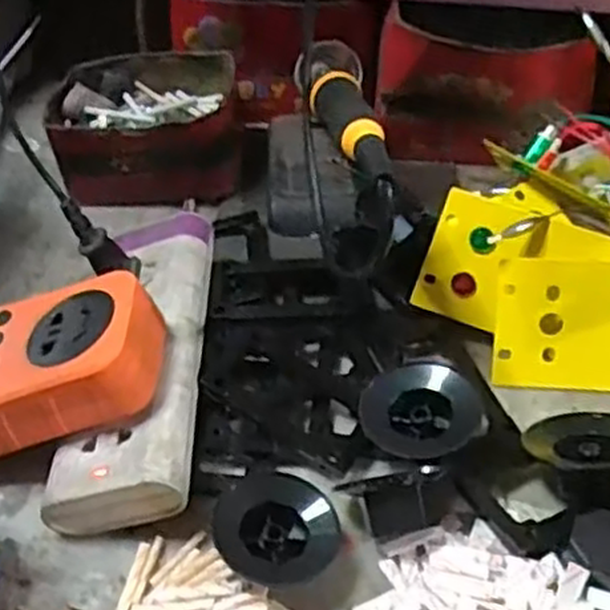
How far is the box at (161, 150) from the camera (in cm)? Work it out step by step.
Edges: (43, 127), (242, 127)
Actual size ≈ 12.3 cm
Apparent size = 242 - 43 = 199 px
Focal length ≈ 830 px
Distance = focal length * actual size / apparent size = 830 * 12.3 / 199 = 51.3 cm
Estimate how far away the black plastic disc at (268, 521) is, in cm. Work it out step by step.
Edges: (210, 527), (341, 527)
Actual size ≈ 5.1 cm
Apparent size = 341 - 210 = 131 px
Distance = focal length * actual size / apparent size = 830 * 5.1 / 131 = 32.3 cm
